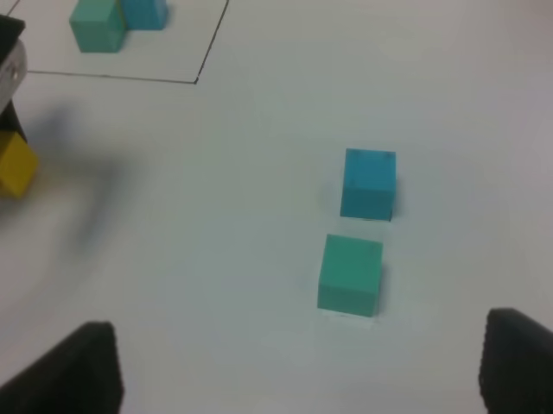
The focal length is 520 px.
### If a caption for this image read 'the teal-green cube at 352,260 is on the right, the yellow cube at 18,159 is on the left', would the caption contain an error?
No.

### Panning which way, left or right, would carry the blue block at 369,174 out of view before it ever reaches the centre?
Left.

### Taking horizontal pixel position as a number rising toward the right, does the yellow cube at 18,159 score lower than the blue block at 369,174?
Yes.

